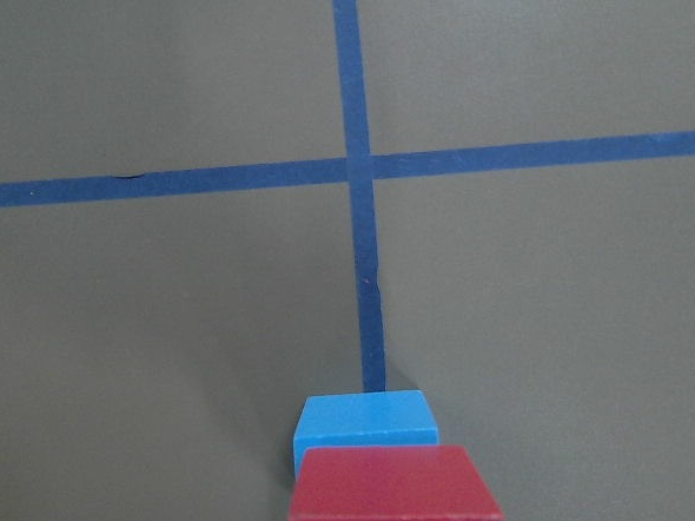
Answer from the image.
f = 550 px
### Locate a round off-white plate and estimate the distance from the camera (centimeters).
The camera can't see the round off-white plate from here.

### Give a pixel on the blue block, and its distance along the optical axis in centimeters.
(365, 421), 19.0 centimeters

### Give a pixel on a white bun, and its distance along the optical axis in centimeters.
There isn't a white bun in this view.

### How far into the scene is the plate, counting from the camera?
The camera can't see the plate from here.

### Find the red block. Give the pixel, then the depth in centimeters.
(392, 490), 13.8 centimeters

